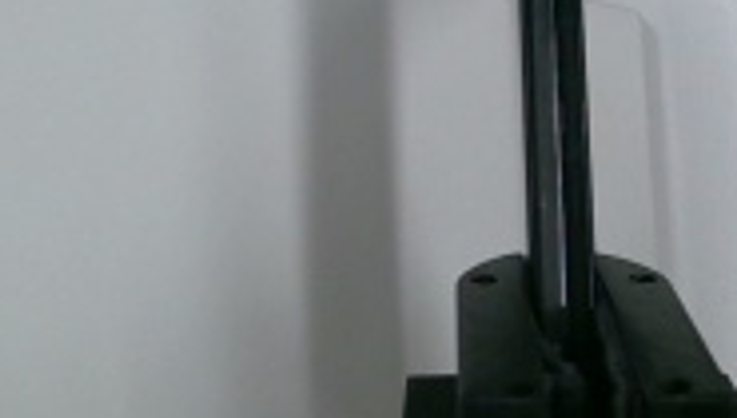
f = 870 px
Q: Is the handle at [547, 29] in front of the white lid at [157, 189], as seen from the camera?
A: Yes.
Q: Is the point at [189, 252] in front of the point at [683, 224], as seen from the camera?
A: Yes.
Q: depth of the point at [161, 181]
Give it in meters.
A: 0.272 m.
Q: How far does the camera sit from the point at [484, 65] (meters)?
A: 0.309 m.
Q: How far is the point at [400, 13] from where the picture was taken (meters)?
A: 0.305 m.
